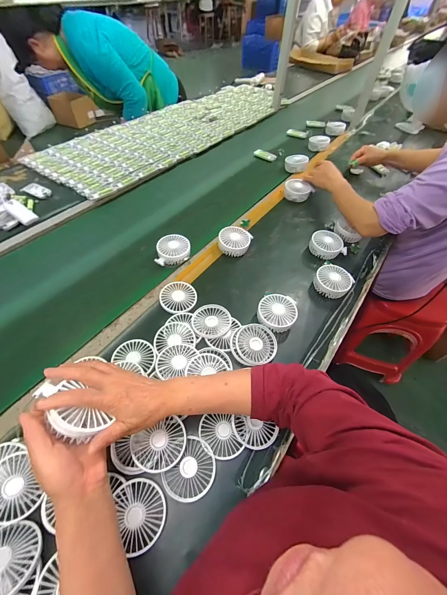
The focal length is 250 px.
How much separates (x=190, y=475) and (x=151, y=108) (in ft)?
5.139

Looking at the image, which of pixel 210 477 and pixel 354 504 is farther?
pixel 210 477

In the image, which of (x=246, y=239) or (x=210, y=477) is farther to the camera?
(x=246, y=239)

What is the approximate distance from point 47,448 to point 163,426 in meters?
0.188

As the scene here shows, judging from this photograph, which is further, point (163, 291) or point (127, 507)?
point (163, 291)

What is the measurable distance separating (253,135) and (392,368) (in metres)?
1.240

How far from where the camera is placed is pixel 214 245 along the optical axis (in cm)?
72.6

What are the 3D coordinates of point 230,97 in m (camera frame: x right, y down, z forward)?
(0.039, -1.136, 1.432)

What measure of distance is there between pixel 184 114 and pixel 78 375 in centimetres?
138.0

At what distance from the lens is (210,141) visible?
111.2 cm

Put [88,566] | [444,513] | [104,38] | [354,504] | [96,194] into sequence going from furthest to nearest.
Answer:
[104,38]
[96,194]
[88,566]
[354,504]
[444,513]

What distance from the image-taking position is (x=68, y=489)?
0.278 meters

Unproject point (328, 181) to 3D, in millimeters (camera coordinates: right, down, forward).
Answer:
(324, -359, 781)

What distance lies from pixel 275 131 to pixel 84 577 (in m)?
1.537

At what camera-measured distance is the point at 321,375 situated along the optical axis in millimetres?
386

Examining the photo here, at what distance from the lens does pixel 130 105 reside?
1.194m

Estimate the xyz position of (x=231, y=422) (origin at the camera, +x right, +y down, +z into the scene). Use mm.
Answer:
(15, 224, 451)

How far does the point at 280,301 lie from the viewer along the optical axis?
58.6 cm

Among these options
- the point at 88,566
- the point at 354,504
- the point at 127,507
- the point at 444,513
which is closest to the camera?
the point at 444,513

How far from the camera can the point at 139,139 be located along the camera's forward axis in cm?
108.4

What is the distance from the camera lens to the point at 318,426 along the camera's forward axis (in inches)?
11.60

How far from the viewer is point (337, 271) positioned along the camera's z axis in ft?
2.118

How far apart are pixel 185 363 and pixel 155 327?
0.125 metres
